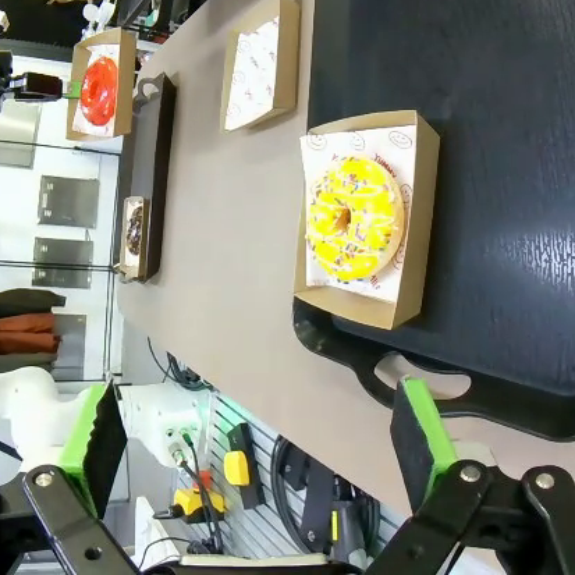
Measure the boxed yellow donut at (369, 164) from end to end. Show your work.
True size ≈ 14.9 cm
Edge pixels: (361, 322), (371, 115)
Apparent size = √((371 − 361)² + (322 − 115)²) = 207 px
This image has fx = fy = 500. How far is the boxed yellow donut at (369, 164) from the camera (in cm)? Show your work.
Depth = focal length × true size / apparent size = 500 × 14.9 / 207 = 36.0 cm
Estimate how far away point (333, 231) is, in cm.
37.8
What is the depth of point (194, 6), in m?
3.010
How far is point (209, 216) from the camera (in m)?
0.698
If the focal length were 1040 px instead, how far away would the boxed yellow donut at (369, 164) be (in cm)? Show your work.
Depth = focal length × true size / apparent size = 1040 × 14.9 / 207 = 74.9 cm
